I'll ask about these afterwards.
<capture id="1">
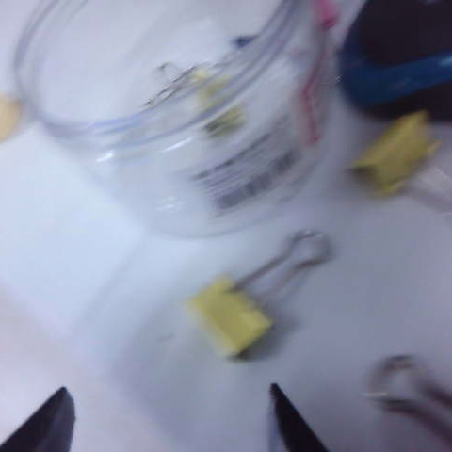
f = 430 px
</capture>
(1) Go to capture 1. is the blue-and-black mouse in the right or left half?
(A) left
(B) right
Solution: B
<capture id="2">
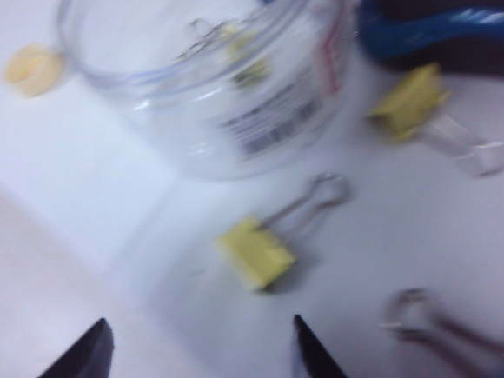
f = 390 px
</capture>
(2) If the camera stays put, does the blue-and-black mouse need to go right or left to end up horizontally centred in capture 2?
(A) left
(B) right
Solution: A
